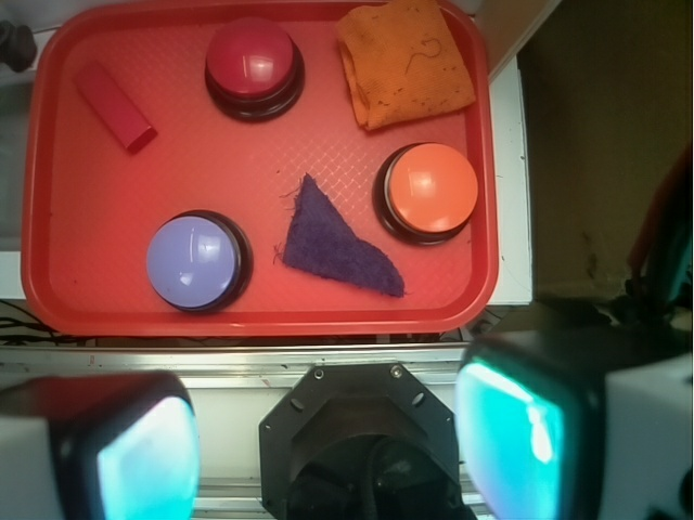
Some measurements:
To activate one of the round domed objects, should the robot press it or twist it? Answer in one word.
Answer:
Press
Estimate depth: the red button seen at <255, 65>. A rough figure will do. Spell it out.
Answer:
Twenty-seven centimetres
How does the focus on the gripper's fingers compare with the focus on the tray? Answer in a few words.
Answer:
Fingers blurry, tray sharper.
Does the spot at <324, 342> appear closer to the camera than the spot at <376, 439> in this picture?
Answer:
No
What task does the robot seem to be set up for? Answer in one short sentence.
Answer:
It seems set up to press buttons or handle the objects on a tray.
